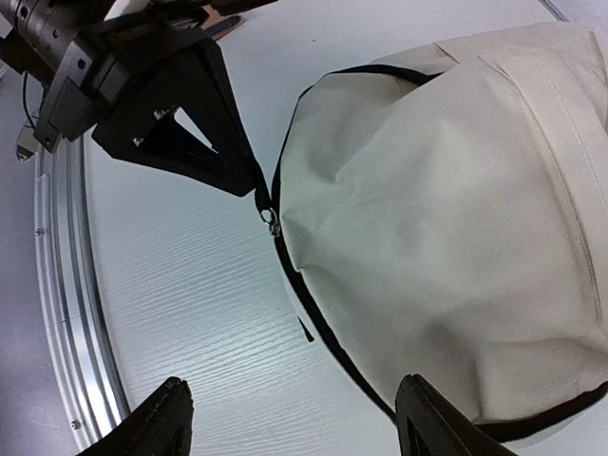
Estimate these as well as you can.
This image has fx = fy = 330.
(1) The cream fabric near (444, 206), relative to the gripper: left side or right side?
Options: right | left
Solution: right
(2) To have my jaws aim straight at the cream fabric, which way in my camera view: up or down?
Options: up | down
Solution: up
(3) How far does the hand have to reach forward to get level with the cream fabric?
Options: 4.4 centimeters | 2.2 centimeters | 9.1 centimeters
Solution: 9.1 centimeters
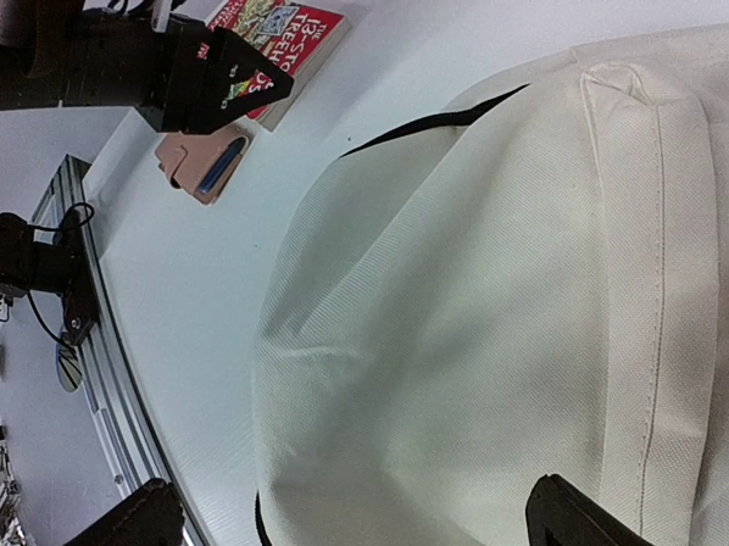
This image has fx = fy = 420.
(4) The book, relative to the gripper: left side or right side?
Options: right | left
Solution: left
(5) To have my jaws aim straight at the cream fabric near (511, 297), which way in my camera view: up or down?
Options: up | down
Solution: up
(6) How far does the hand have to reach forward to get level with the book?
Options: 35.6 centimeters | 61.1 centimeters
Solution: 35.6 centimeters
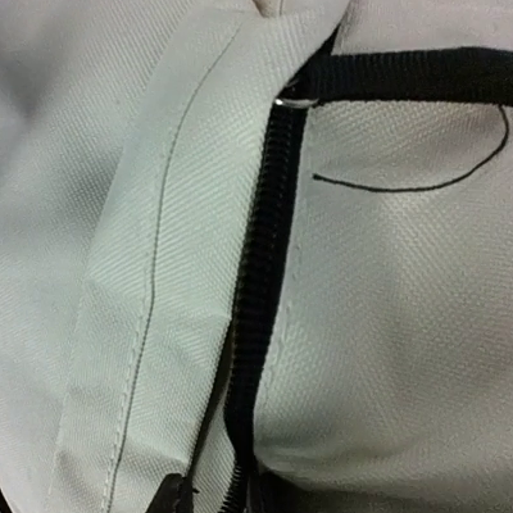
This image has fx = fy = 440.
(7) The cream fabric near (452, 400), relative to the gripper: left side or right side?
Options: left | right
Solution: right
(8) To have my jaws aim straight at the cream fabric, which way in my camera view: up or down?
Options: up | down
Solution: up
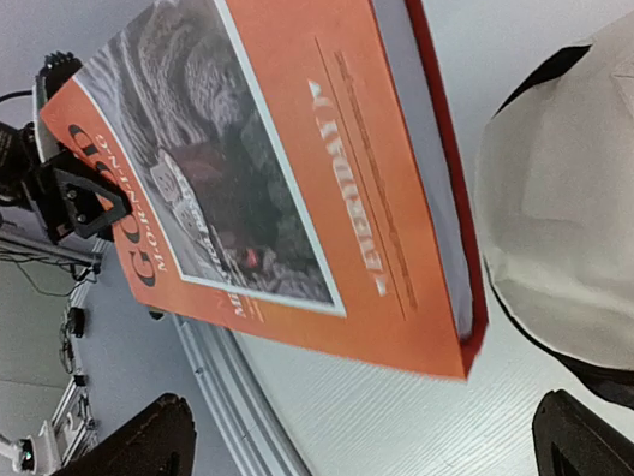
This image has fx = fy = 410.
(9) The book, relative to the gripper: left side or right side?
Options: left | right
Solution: left
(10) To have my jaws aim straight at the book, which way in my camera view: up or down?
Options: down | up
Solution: up
